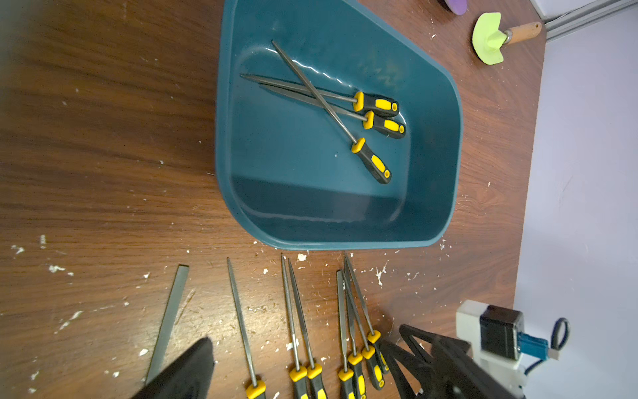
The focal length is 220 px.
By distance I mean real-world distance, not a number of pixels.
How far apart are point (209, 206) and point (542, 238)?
0.759 meters

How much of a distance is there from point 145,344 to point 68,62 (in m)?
0.181

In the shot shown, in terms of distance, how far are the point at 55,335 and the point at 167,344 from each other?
0.064 m

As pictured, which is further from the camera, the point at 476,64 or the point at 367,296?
the point at 476,64

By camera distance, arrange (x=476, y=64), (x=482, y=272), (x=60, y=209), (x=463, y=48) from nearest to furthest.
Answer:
(x=60, y=209)
(x=463, y=48)
(x=476, y=64)
(x=482, y=272)

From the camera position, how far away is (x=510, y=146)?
0.496 m

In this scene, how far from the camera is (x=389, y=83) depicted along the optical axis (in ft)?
0.823

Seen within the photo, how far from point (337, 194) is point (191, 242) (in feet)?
0.482

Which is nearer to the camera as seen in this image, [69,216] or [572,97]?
[69,216]

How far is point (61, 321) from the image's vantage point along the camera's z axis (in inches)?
5.58

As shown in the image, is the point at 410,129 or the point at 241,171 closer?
the point at 241,171

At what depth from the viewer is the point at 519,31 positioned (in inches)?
15.96

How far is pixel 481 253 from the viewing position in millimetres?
463

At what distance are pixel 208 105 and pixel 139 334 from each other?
16.8cm

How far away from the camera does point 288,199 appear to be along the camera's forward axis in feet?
0.713

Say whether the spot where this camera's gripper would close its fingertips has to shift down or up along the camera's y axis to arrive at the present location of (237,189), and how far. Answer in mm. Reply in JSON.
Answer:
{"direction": "up", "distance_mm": 71}

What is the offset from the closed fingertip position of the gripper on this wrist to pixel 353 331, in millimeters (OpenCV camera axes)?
(42, 83, 182)

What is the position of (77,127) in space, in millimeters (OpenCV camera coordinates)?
(-151, -51, 139)

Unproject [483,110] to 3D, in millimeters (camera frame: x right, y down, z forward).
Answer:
(306, -183, 417)

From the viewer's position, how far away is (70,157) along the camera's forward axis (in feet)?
0.455

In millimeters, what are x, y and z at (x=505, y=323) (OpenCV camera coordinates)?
(157, 85, 189)

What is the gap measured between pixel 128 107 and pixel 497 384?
0.230 metres

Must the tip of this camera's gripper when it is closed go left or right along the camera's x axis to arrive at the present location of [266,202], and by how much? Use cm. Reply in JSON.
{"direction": "left", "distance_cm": 4.8}

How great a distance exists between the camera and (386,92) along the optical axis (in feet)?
0.868

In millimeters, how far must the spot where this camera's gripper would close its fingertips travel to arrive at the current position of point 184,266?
134

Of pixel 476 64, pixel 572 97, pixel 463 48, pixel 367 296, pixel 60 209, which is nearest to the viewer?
pixel 60 209

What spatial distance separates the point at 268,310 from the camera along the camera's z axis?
218 mm
